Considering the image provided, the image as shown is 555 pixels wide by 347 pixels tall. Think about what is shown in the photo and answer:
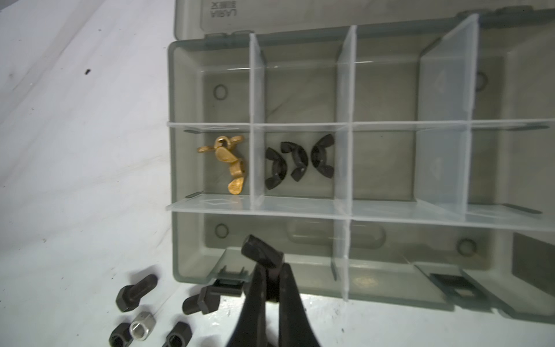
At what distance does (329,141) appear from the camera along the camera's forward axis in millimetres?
191

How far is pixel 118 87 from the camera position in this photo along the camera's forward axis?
22.6cm

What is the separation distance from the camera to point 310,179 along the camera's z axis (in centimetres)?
20.0

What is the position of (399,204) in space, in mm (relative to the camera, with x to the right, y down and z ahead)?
(117, 31, 177)

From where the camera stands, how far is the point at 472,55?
0.13 meters

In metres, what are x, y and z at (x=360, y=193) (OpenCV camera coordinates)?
(0.088, 0.024, 0.194)

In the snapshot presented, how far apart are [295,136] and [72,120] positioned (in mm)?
272

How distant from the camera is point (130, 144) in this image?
0.23 m

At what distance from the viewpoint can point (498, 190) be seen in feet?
0.57

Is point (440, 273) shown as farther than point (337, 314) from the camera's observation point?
No

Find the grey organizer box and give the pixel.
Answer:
(177, 150)

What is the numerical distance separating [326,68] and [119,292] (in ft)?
1.06

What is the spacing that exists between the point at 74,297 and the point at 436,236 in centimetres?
43.1

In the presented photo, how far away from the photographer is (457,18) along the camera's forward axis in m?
0.13

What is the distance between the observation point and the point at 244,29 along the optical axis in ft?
0.66

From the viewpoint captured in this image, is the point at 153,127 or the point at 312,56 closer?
the point at 312,56

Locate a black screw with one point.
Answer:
(262, 251)

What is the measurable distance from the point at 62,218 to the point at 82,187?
5.1 cm

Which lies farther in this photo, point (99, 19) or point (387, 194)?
point (99, 19)
